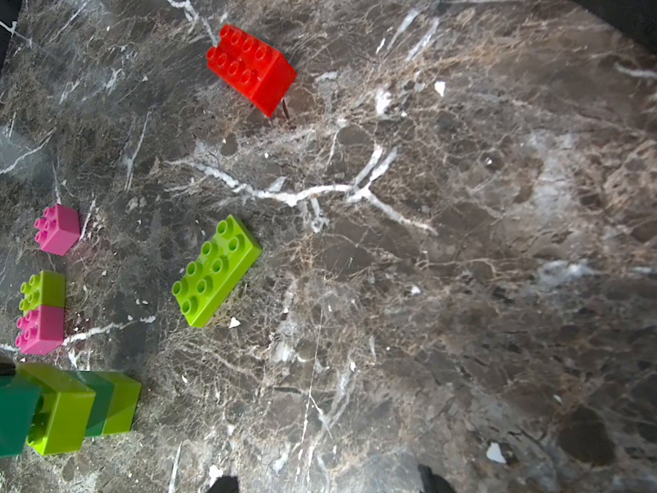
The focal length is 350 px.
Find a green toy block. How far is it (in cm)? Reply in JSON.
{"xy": [233, 250], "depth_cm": 21.0}
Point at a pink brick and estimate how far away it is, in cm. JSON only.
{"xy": [58, 224], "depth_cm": 32.4}
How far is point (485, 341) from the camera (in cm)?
14.4
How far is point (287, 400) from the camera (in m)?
0.186
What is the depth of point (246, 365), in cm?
20.5
